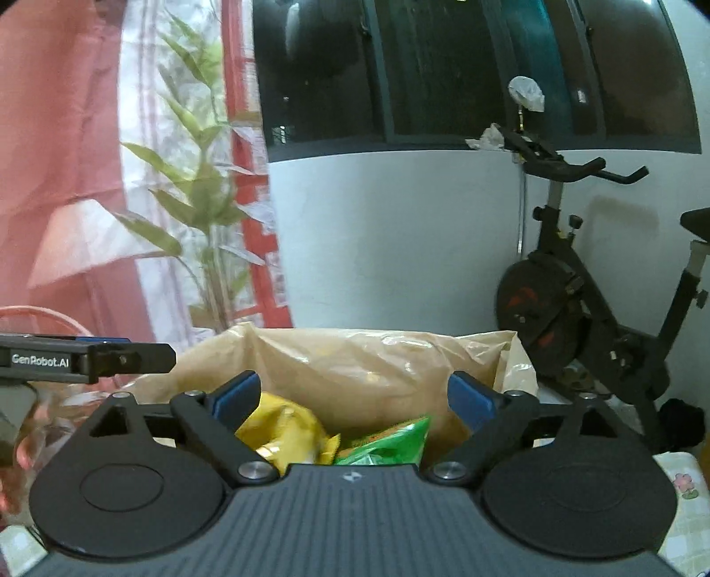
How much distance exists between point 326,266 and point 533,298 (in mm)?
791

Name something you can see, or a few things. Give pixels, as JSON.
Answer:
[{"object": "floral cloth", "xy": [684, 488]}, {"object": "green snack packet", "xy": [391, 440]}]

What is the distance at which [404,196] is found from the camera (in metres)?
1.208

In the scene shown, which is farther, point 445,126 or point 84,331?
point 445,126

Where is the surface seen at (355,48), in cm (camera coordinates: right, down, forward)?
(1.8, -107.3, 116.2)

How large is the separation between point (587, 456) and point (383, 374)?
0.830ft

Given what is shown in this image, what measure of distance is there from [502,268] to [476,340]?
51.30 inches

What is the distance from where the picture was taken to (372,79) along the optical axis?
1.205m

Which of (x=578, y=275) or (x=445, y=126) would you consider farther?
(x=445, y=126)

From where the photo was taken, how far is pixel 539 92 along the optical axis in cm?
113.6

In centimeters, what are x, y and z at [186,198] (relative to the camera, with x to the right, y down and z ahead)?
(-33.5, -19.2, 59.5)

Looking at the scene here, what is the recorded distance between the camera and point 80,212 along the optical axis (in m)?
0.407

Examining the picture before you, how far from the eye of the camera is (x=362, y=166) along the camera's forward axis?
3.713ft

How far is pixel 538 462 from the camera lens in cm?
5.2

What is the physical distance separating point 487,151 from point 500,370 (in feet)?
4.393

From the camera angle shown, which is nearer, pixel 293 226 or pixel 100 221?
pixel 100 221

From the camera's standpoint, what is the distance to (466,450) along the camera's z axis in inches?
2.45

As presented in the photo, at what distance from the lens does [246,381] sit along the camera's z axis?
0.114 metres
